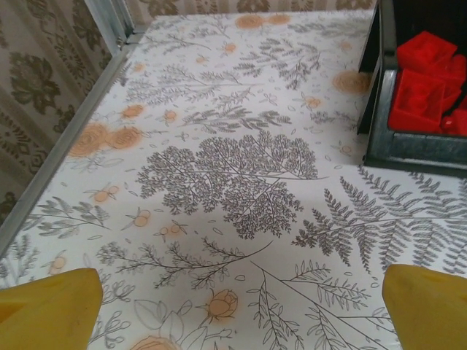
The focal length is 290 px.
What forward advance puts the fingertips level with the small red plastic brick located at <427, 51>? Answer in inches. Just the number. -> 7.5
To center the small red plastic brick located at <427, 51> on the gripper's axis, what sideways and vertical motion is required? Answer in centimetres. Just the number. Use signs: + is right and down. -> (15.9, -6.2)
